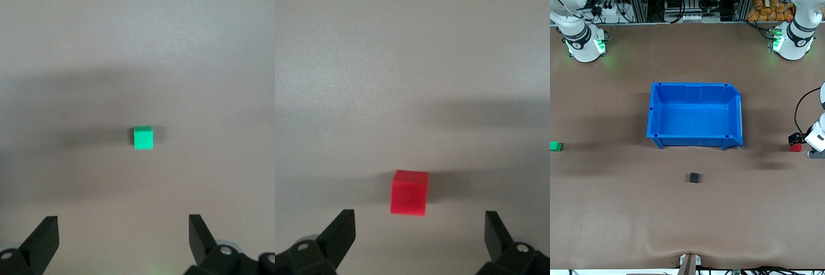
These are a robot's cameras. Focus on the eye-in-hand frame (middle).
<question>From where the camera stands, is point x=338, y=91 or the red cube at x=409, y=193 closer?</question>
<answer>the red cube at x=409, y=193</answer>
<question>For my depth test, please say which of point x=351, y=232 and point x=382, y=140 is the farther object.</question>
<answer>point x=382, y=140</answer>
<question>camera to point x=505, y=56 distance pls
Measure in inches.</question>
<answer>8.2 inches</answer>
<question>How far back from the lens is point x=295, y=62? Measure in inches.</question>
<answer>9.1 inches</answer>
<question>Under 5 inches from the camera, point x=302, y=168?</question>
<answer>no</answer>
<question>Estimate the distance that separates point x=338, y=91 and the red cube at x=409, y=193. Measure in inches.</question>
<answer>5.0 inches</answer>
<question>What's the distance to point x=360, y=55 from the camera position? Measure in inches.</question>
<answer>8.8 inches</answer>
